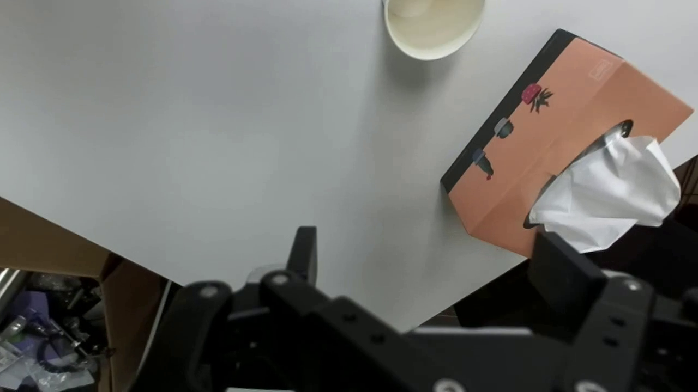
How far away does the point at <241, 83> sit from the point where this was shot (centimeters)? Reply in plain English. The distance from the camera to the point at <241, 83> is 47.1cm.
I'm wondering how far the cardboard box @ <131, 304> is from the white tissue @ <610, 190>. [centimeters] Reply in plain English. The 3D distance between the white tissue @ <610, 190> and the cardboard box @ <131, 304> comes to 120.4cm.
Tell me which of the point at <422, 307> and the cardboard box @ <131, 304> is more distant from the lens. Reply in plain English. Between the cardboard box @ <131, 304> and the point at <422, 307>, the one that lies farther from the camera is the cardboard box @ <131, 304>.
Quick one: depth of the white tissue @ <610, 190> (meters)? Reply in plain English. In camera coordinates, the white tissue @ <610, 190> has a depth of 0.403m.
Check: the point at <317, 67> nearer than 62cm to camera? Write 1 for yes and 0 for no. 1
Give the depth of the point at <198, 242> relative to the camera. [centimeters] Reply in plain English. The point at <198, 242> has a depth from the camera of 60.5cm.
